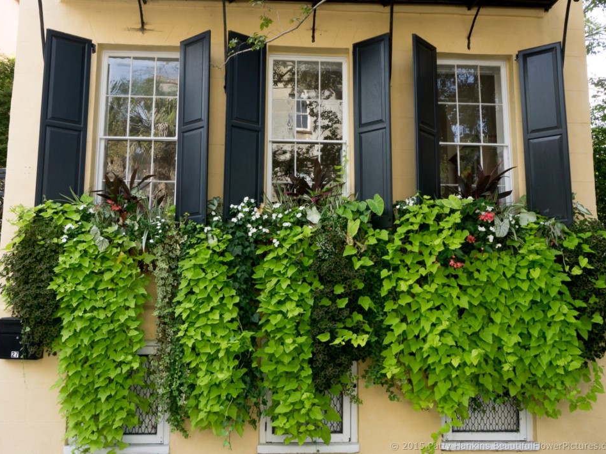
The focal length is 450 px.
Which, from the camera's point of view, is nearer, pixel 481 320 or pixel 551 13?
pixel 481 320

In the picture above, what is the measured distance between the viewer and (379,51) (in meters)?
4.64

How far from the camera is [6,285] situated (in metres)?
4.13

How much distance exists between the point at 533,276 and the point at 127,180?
4.12m

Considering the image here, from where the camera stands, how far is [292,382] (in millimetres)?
3979

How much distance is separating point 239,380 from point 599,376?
3267mm

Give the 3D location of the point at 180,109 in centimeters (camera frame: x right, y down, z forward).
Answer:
(-126, -121, 462)

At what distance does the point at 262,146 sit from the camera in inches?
181

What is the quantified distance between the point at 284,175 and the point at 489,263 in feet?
7.36

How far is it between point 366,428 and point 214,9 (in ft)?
15.1

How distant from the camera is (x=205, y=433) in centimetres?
426

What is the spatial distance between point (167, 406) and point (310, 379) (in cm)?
131

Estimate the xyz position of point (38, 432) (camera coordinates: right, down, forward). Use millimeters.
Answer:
(-2481, 1931, 4228)

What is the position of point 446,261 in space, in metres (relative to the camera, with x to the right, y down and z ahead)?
(1.34, 0.33, 4.20)

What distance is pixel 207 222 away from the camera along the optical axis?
426 centimetres

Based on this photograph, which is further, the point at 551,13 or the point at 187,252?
the point at 551,13

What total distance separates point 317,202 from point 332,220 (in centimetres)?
30

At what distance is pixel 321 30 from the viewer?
490 cm

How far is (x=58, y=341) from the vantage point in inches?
160

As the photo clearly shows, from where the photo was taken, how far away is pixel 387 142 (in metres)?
4.46

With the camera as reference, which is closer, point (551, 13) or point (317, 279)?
point (317, 279)
